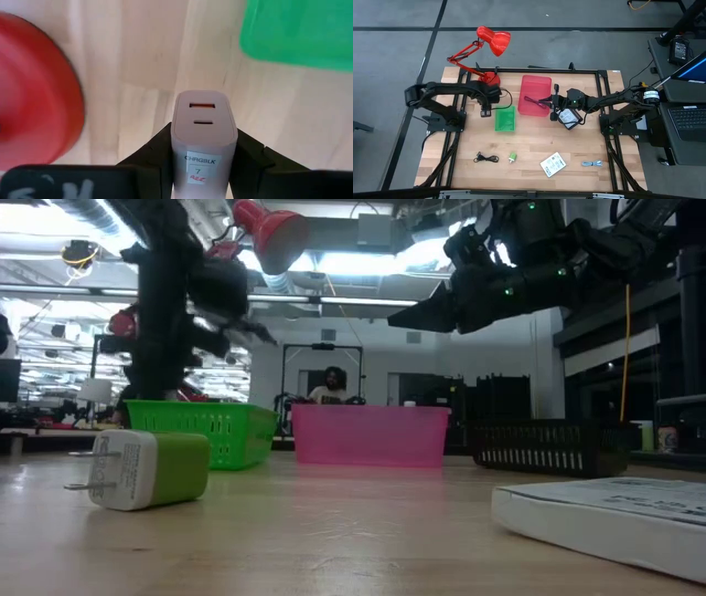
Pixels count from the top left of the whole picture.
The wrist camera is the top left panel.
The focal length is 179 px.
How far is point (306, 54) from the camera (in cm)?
12.5
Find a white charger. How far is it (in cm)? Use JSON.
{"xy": [203, 137], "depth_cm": 7.0}
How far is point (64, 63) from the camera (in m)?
0.14
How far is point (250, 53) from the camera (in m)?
0.13
